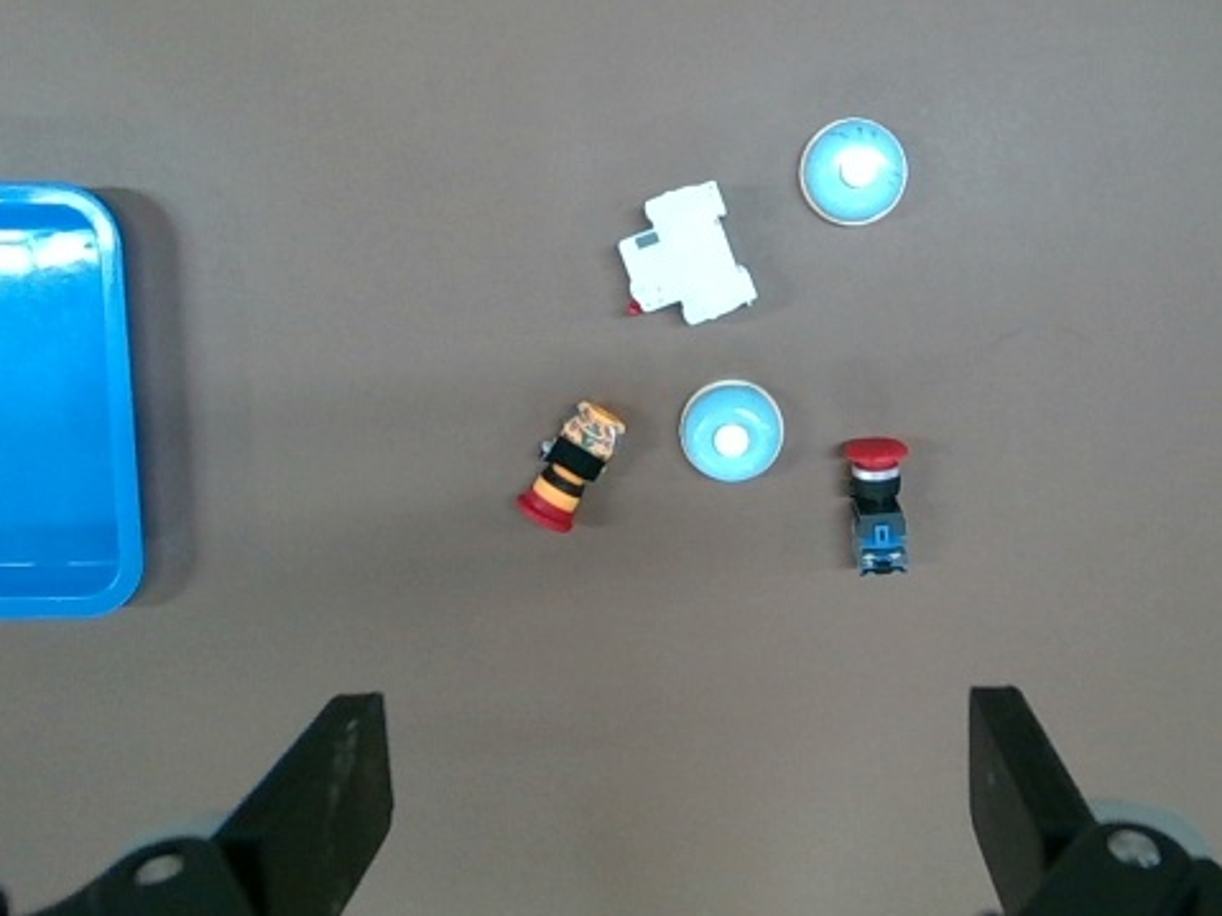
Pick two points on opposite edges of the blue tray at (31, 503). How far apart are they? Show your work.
Real size ≈ 26.1 cm
Edge pixels: (31, 184), (31, 616)
Apparent size = 616 − 184 = 432 px
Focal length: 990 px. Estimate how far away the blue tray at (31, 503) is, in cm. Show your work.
Distance = focal length × real size / apparent size = 990 × 26.1 / 432 = 59.8 cm
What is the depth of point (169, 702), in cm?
63.7
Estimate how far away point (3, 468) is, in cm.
61.9
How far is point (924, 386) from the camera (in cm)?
61.8
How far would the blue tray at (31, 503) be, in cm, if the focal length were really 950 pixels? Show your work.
Distance = focal length × real size / apparent size = 950 × 26.1 / 432 = 57.4 cm
